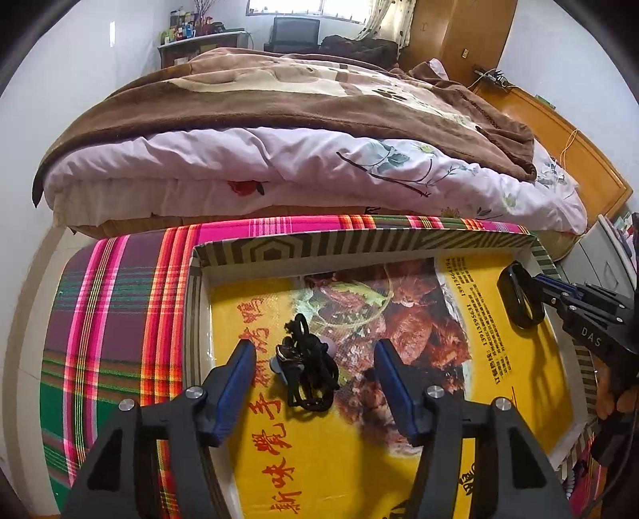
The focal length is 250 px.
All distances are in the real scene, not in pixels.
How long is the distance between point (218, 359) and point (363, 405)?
84mm

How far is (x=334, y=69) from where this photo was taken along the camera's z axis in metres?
0.860

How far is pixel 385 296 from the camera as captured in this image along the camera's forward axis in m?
0.159

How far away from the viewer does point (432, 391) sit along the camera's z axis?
7.1 cm

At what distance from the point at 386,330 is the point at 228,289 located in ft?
0.333

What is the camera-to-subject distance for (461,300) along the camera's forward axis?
16.6 cm

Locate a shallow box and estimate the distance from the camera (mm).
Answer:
(280, 250), 141 mm

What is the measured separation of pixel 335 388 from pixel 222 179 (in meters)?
0.391

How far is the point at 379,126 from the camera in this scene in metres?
0.440

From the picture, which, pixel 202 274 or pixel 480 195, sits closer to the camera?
pixel 202 274

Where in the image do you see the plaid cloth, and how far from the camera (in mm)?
(112, 319), 123 mm

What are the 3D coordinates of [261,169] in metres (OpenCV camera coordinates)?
(-0.091, -0.182, 0.370)

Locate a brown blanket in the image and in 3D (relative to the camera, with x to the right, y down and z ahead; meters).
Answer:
(300, 100), at (-0.040, -0.429, 0.473)

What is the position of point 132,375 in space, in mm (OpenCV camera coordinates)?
(-111, 57, 109)

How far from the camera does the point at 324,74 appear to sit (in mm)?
686

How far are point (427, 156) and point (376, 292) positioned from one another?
15.34 inches

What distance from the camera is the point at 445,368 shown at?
135 mm

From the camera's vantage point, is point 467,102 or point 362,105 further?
point 467,102

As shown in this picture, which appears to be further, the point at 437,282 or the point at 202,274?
the point at 437,282

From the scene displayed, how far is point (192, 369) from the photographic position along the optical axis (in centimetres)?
9.6

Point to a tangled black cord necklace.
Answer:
[308,365]
